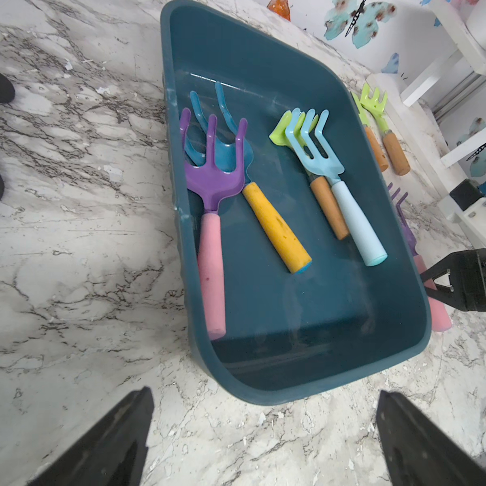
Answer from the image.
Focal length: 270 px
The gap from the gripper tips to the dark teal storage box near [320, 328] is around 202 millimeters.
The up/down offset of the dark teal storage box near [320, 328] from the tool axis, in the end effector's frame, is 112 millimeters down.
